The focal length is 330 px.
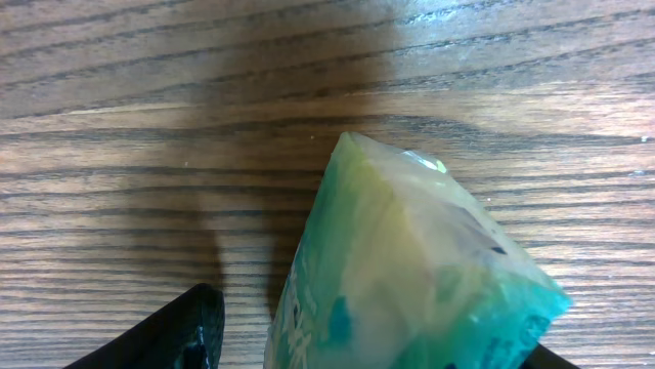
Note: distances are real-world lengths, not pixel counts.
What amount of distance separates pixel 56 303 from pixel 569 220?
154mm

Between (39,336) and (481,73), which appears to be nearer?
(481,73)

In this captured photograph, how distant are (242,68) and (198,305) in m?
0.06

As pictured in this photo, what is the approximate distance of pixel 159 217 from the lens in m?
0.09

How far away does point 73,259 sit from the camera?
9.7 centimetres

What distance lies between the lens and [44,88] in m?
0.08

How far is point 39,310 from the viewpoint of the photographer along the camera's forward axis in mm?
104

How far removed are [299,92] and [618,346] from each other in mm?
128

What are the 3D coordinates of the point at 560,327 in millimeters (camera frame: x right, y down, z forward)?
(73, 45, 104)

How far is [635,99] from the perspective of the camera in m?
0.08

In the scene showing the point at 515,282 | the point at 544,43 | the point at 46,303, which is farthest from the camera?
the point at 46,303

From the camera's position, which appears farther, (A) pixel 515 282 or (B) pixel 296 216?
(B) pixel 296 216

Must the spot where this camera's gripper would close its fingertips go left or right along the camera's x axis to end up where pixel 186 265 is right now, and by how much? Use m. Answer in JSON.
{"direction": "left", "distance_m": 0.041}

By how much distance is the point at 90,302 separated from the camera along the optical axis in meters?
0.10

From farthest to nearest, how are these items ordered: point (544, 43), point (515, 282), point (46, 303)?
point (46, 303) > point (544, 43) > point (515, 282)

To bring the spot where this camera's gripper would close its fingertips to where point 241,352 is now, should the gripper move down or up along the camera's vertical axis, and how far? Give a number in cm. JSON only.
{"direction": "down", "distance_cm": 2.2}

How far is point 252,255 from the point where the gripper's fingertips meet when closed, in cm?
2.5

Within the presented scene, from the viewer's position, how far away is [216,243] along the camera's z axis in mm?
94

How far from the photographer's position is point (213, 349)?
0.315 ft

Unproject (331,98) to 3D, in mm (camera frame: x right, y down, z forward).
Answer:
(1, -20, 79)

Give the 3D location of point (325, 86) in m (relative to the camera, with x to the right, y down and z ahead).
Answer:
(-0.001, -0.023, 0.078)

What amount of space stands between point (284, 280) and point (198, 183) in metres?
0.04

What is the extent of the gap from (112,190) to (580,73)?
0.393ft

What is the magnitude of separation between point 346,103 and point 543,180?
55mm

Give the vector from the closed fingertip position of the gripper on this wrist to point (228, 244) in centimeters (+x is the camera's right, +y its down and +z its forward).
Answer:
(-2.7, -1.7, -0.1)

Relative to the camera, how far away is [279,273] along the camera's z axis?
0.10 m
